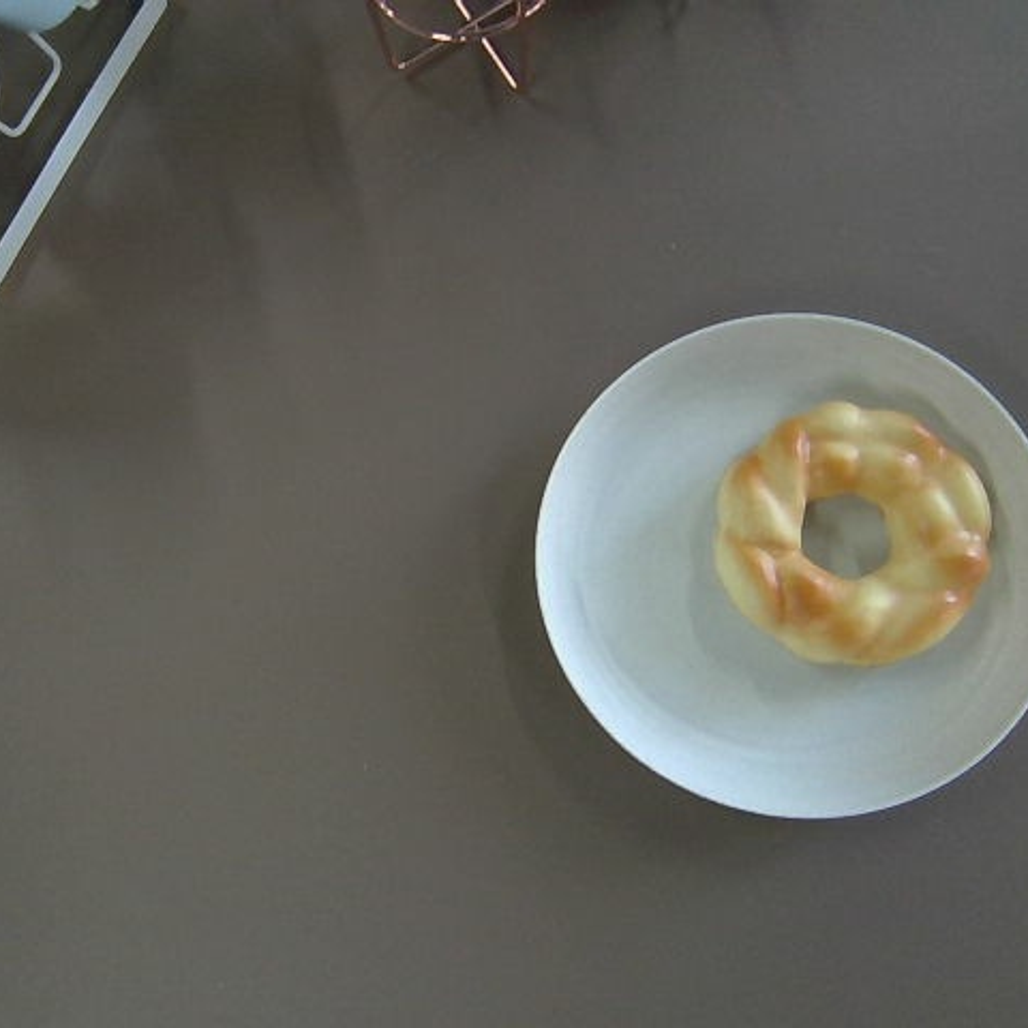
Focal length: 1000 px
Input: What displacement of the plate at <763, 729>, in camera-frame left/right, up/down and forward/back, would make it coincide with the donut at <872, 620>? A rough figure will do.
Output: right 3cm / up 5cm / back 2cm
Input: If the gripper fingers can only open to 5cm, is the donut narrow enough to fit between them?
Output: no
